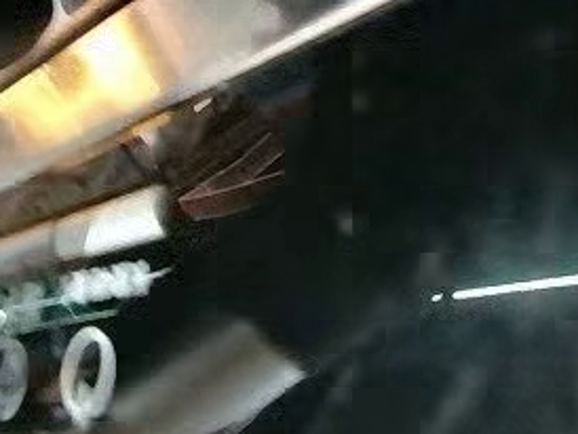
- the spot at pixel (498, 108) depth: 8.7 centimeters
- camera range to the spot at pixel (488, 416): 8.4 centimeters
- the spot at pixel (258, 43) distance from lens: 9.2 centimeters
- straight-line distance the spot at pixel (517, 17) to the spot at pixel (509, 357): 4.1 centimeters
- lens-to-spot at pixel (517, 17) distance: 8.5 centimeters
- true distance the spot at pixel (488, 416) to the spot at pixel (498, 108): 3.7 centimeters
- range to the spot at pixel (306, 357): 9.8 centimeters
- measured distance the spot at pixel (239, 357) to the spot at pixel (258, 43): 4.7 centimeters
